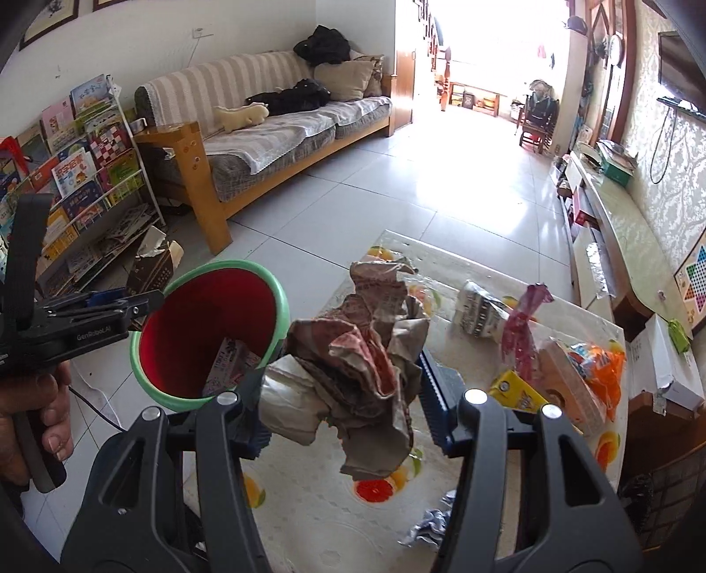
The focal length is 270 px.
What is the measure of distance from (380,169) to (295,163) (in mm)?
616

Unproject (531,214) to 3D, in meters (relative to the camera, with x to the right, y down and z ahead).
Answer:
(1.127, -0.387, 1.392)

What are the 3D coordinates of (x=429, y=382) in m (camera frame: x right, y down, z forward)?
(0.027, 0.037, 0.087)

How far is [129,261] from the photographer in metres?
1.106

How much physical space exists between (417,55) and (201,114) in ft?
7.355

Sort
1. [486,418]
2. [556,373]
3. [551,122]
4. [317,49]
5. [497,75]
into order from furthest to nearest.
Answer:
1. [497,75]
2. [551,122]
3. [317,49]
4. [556,373]
5. [486,418]

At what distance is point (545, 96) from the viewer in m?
1.934

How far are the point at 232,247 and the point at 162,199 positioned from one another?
717mm

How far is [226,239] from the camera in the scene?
113.0cm

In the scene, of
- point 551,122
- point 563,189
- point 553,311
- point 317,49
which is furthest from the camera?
point 551,122

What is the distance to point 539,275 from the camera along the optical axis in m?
1.030

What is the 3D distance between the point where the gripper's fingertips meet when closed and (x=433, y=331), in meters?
0.249

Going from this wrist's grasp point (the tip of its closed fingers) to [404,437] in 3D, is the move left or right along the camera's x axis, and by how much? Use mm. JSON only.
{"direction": "right", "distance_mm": 17}

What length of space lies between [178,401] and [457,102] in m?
5.138

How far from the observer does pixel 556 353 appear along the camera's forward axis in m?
0.242

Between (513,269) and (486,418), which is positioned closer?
(486,418)

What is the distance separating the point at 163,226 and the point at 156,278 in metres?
1.403

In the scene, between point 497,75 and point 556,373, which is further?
point 497,75

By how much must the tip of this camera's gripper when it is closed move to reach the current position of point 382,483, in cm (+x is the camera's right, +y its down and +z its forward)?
(3.1, 17.7, 8.9)

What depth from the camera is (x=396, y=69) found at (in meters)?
1.831

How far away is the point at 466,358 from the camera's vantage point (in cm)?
32.0

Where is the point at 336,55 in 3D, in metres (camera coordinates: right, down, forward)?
(-0.112, -1.743, 1.613)

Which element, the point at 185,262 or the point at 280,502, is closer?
the point at 280,502

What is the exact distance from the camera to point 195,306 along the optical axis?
419 mm

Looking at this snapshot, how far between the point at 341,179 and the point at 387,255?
1260 mm

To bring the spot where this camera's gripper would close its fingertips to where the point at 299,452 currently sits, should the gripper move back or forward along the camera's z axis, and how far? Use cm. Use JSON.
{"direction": "forward", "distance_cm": 11.2}

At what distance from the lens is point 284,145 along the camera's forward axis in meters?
1.151
